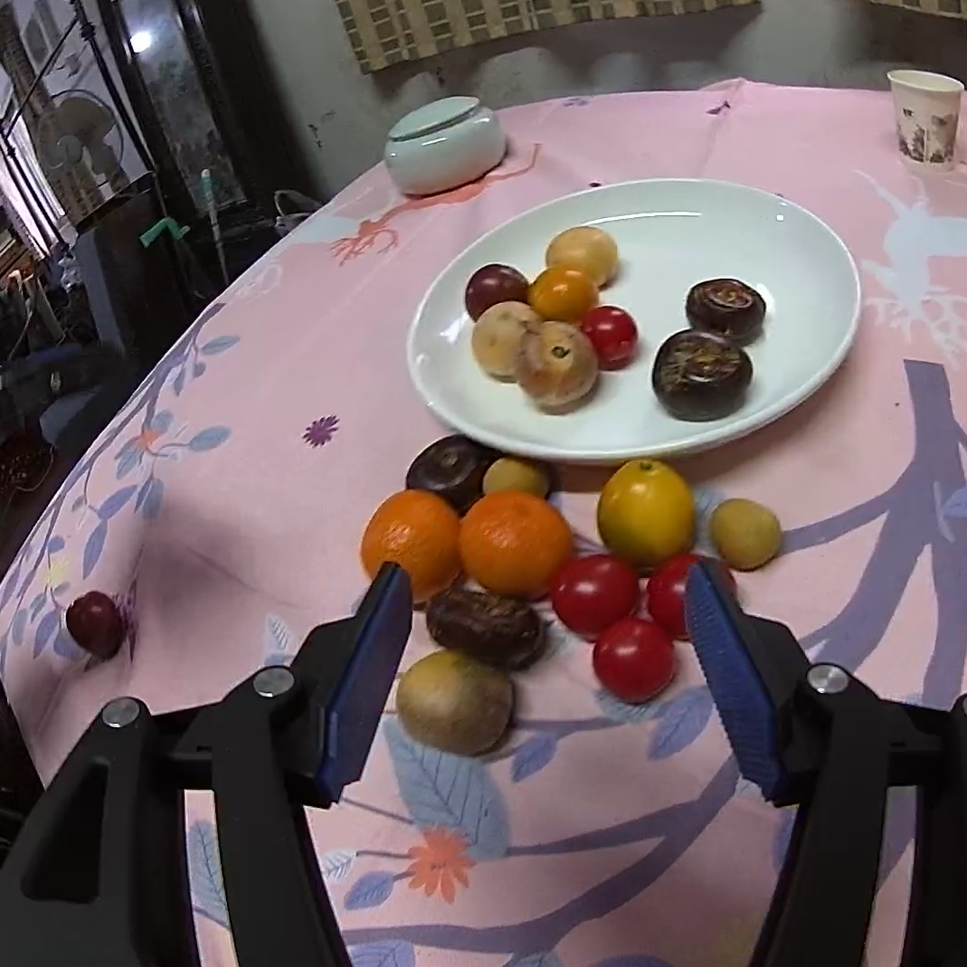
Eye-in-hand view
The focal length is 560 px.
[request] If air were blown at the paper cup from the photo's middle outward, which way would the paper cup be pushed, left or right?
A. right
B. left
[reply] A
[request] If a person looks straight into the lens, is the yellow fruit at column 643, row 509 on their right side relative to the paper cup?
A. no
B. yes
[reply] B
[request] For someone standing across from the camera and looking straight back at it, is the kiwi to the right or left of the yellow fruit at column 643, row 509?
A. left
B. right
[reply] B
